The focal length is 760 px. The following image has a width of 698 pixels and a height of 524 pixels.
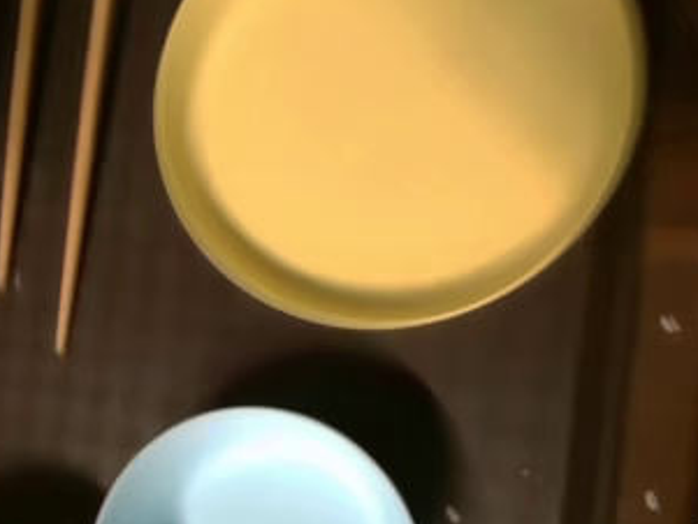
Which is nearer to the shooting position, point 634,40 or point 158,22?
point 634,40

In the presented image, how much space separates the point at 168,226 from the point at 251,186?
0.042 metres

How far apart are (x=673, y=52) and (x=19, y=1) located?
0.288m

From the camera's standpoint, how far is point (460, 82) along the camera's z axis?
31.1cm

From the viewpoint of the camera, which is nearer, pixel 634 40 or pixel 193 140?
pixel 634 40

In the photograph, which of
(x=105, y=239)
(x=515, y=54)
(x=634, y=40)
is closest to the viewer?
(x=634, y=40)

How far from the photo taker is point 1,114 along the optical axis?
0.350 metres

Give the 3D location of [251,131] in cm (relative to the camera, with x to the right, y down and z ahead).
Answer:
(-4.2, -5.5, 32.3)

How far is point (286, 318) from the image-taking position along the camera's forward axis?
313 mm

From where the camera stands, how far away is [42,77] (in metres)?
0.348

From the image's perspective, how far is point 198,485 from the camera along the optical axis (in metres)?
0.293

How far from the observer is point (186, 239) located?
325 millimetres

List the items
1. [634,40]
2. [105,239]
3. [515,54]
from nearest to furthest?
1. [634,40]
2. [515,54]
3. [105,239]

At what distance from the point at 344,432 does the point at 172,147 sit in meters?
0.138

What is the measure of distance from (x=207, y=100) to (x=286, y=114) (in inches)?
1.40

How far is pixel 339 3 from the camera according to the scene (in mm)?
323

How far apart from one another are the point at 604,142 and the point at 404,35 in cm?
9.1

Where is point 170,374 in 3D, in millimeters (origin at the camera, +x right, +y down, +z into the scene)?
(-78, 49, 319)

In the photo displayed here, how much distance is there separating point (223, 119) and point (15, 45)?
0.117 m

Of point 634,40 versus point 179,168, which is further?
point 179,168

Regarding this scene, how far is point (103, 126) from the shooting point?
339mm

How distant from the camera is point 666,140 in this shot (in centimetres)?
29.7

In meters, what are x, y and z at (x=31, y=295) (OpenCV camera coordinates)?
(-0.147, 0.015, 0.335)
